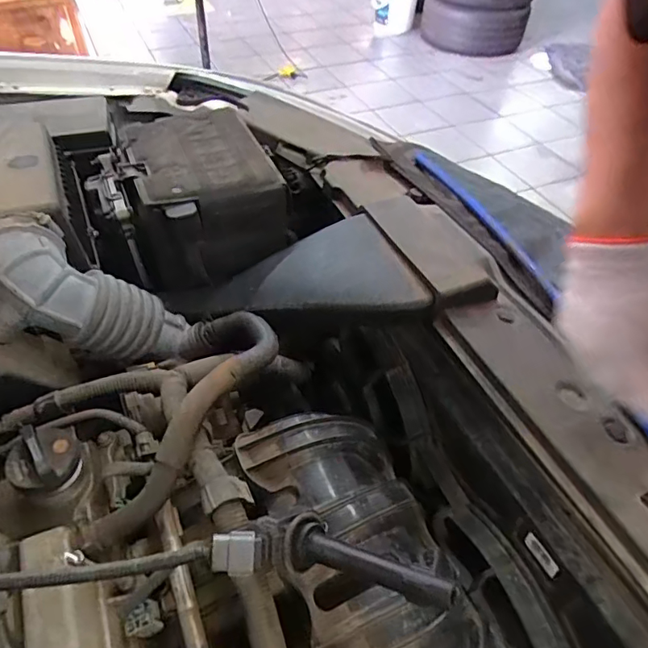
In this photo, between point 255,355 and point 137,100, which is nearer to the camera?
point 255,355

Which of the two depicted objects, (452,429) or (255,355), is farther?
(452,429)

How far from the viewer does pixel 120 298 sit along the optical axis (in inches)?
21.13

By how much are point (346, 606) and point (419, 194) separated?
0.556m

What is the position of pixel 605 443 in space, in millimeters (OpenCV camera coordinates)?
(261, 111, 480)

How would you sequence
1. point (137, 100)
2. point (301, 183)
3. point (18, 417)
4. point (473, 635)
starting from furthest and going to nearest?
point (137, 100)
point (301, 183)
point (18, 417)
point (473, 635)

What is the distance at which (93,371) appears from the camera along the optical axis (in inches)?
26.34

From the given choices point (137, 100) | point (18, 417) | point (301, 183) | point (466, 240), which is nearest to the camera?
point (18, 417)

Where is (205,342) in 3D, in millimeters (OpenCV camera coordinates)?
(-138, 21, 592)

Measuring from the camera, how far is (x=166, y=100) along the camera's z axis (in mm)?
919

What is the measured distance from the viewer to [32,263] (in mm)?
490

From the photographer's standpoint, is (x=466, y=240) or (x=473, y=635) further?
(x=466, y=240)

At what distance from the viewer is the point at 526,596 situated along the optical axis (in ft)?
1.705

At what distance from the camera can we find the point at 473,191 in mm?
773

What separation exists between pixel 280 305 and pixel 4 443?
0.311m

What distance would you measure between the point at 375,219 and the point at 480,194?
20.3 cm

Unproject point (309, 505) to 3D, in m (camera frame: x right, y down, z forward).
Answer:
(-0.012, 0.157, 0.441)

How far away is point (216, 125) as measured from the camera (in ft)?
2.465

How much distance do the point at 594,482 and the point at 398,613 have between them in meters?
0.205

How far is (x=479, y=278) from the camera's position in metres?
0.582

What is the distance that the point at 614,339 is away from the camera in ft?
1.279

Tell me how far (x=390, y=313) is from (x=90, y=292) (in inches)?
12.57

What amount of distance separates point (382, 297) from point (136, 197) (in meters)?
0.335
